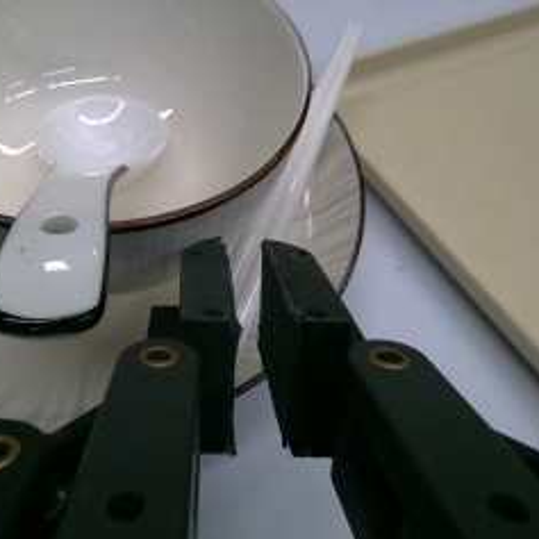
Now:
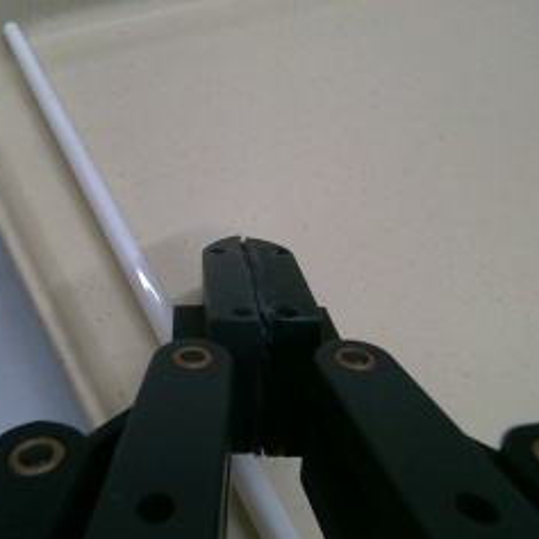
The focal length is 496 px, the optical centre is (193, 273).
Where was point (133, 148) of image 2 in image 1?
[412, 140]
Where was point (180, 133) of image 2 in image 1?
[435, 132]
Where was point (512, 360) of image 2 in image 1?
out of view
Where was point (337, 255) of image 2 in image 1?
out of view
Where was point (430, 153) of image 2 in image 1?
out of view
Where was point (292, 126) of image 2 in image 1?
[498, 126]
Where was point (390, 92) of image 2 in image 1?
out of view
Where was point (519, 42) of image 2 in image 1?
out of view
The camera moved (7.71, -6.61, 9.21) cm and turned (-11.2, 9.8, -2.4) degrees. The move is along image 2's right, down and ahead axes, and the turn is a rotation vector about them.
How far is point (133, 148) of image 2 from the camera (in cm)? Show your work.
Same point in image 1: (412, 140)
Lens distortion: small
Without the rotation = (412, 140) rotated by (11.2, -9.8, 2.4) degrees = (336, 49)
Parallax in x = 336 - 133 = 203 px
Pixels from centre = 336 - 193 = 143 px
Depth = (focal length * move right - pixels from centre * move ahead) / parallax = (496 * 7.71 - 143 * 9.21) / 203 = (3824.16 - 1317.03) / 203 = 2507.13 / 203 = 12.4 cm
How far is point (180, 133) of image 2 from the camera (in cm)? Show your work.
Same point in image 1: (435, 132)
Lens distortion: small
Without the rotation = (435, 132) rotated by (11.2, -9.8, 2.4) degrees = (358, 43)
Parallax in x = 358 - 180 = 178 px
Pixels from centre = 358 - 193 = 165 px
Depth = (focal length * move right - pixels from centre * move ahead) / parallax = (496 * 7.71 - 165 * 9.21) / 178 = (3824.16 - 1519.65) / 178 = 2304.51 / 178 = 12.9 cm
